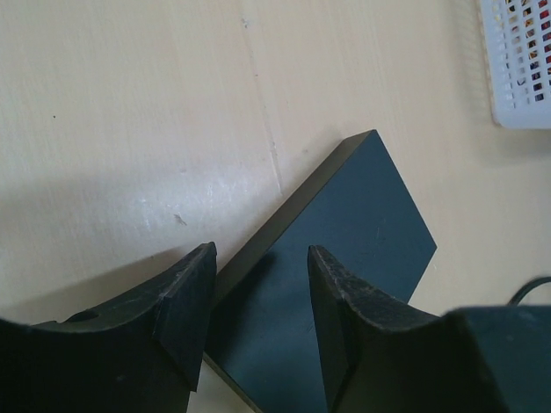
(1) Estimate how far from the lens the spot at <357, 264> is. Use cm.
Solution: Around 18cm
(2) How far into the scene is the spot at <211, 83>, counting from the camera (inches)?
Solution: Around 7in
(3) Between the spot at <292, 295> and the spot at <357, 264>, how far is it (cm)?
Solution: Around 5cm
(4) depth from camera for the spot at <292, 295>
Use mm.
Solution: Around 158mm
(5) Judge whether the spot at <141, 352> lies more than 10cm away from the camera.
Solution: No
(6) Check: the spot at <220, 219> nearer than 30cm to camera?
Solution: Yes
